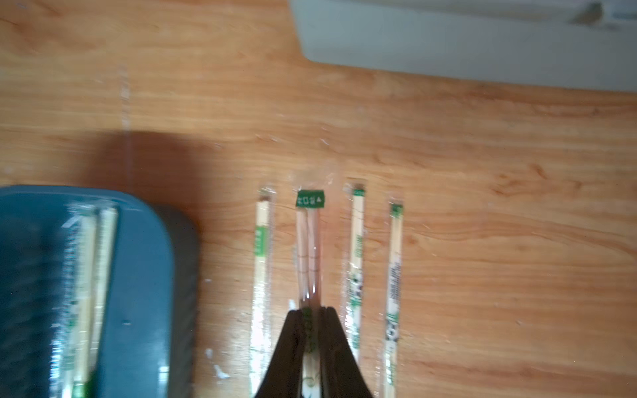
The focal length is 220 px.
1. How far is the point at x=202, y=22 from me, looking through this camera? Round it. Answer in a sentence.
The point at x=202, y=22 has a depth from the camera of 23cm.
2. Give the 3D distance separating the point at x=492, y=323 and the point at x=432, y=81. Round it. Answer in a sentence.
The point at x=492, y=323 and the point at x=432, y=81 sit about 23cm from each other.
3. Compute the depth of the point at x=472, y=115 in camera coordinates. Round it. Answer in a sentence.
Relative to the camera, the point at x=472, y=115 sits at a depth of 22cm.
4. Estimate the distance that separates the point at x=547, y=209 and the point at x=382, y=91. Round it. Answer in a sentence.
A straight line from the point at x=547, y=209 to the point at x=382, y=91 would be 19cm long.
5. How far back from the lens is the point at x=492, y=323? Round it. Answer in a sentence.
The z-distance from the camera to the point at x=492, y=323 is 22cm.
